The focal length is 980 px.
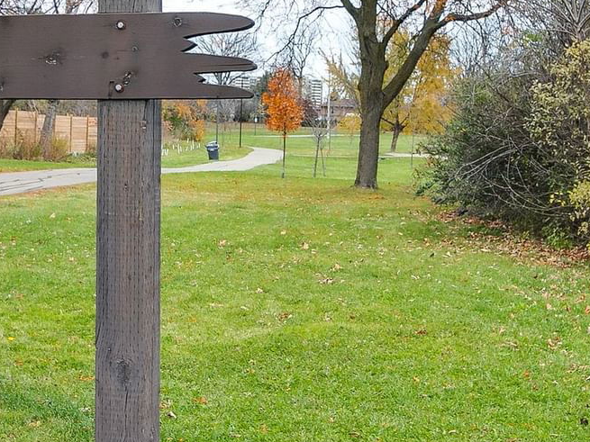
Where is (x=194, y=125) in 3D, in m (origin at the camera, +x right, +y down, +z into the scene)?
(-6.72, -6.34, 64.65)

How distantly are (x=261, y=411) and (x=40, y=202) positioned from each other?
1292cm

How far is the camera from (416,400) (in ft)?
22.5

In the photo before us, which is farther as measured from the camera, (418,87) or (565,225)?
(418,87)

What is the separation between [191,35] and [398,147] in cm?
7819

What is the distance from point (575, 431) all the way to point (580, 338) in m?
2.47

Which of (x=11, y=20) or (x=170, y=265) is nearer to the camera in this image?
(x=11, y=20)

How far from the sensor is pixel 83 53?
3122 millimetres

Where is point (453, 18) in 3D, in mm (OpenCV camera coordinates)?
(3695, -4770, 23377)

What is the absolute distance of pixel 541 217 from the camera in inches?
607

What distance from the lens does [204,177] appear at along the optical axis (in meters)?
28.0

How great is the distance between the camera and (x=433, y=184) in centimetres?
1872

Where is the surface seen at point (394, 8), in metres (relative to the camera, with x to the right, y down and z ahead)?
(2.42, -5.21, 24.24)

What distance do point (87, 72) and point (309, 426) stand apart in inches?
145

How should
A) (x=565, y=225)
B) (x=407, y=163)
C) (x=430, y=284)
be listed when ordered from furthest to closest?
(x=407, y=163) → (x=565, y=225) → (x=430, y=284)

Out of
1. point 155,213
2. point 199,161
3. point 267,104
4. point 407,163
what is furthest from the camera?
point 407,163

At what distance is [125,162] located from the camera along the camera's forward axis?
10.2ft

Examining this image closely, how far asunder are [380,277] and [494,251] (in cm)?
321

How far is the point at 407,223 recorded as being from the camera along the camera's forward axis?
56.2 feet

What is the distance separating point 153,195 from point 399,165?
4545 cm

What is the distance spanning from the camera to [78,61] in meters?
3.13

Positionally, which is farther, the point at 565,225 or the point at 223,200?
the point at 223,200

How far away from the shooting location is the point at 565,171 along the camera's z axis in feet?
46.2
